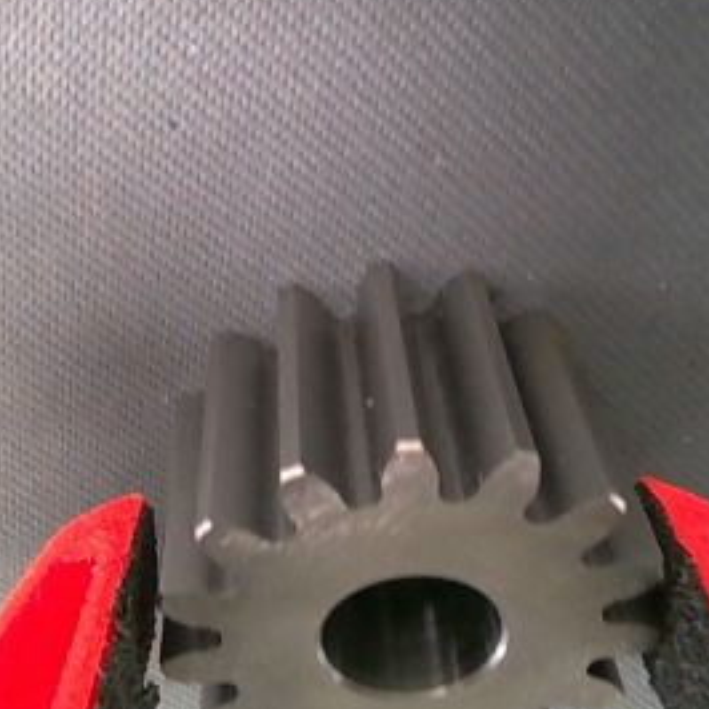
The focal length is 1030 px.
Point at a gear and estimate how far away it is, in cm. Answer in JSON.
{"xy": [409, 566], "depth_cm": 7.9}
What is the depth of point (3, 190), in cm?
9.1
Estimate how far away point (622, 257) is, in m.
0.096
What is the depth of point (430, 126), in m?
0.089
